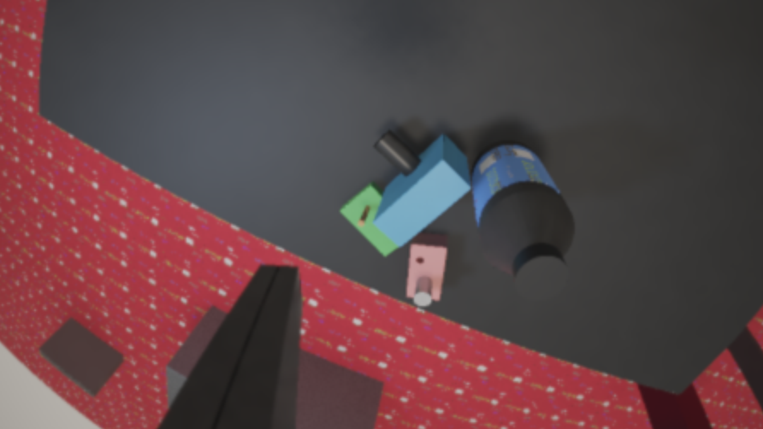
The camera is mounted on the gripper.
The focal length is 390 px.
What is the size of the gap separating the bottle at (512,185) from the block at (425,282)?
4.9 cm

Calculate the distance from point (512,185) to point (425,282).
15.0 cm

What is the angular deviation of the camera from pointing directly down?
29 deg

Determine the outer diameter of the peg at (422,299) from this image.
1.6 cm

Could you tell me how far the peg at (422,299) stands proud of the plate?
2.5 cm

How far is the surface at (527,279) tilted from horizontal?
1 deg

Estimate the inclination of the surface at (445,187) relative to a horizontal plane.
0 deg

